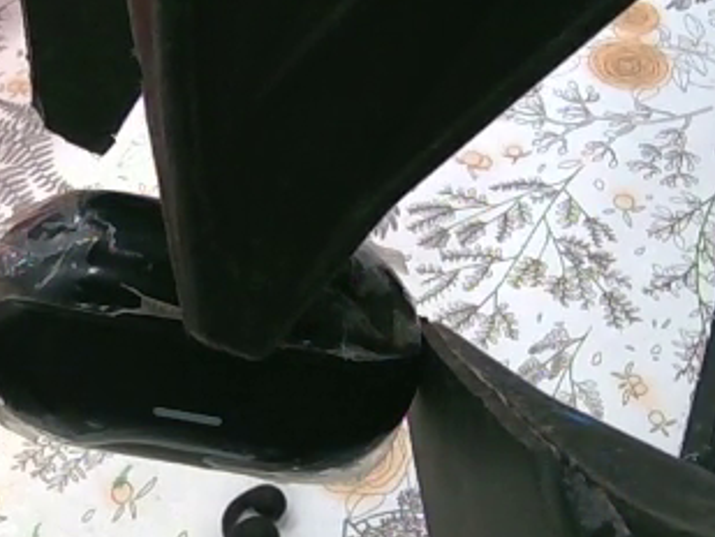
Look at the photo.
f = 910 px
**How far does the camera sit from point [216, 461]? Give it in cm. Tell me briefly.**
The range from the camera to point [216, 461] is 13.5cm.

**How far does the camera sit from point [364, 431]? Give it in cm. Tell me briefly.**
The range from the camera to point [364, 431] is 13.3cm.

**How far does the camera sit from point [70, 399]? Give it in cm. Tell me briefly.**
The range from the camera to point [70, 399] is 12.5cm.

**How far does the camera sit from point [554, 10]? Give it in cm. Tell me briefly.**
The range from the camera to point [554, 10] is 10.0cm.

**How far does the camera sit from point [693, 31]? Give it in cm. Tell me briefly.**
The range from the camera to point [693, 31] is 50.6cm.

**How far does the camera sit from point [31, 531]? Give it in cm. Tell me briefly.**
The range from the camera to point [31, 531] is 32.4cm.

